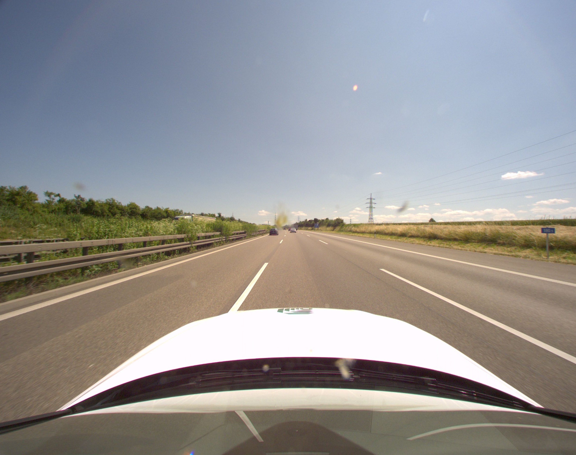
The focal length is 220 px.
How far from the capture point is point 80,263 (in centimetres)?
605

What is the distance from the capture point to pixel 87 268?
6.37 metres

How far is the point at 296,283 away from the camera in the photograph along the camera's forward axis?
585 centimetres

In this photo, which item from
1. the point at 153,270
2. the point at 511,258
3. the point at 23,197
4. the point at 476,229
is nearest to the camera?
the point at 153,270

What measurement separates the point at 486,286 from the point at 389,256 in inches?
214

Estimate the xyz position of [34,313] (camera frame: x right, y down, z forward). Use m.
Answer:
(-4.72, 1.57, 3.95)

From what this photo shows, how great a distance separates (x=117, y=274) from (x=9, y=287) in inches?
81.8

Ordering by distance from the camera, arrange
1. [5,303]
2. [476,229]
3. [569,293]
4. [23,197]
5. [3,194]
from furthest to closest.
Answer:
[23,197] → [3,194] → [476,229] → [569,293] → [5,303]

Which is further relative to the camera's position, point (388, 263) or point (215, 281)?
point (388, 263)

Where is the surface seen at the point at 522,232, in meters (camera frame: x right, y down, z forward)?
(14.95, 0.38, 13.96)

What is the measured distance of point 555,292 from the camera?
15.7 ft

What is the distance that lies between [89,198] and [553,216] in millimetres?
56978

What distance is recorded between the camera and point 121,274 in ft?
22.5

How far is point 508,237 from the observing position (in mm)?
14328

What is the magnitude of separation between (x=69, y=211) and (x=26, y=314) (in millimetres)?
39532

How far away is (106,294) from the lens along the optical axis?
16.5ft

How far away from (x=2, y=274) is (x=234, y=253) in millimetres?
8792

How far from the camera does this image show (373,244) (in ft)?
59.1

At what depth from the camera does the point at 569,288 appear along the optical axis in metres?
5.13

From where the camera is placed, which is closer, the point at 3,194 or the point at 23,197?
the point at 3,194

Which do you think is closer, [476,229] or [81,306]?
[81,306]

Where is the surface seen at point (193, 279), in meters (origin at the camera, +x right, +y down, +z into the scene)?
(-2.93, 1.56, 6.40)

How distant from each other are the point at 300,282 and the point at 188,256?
309 inches
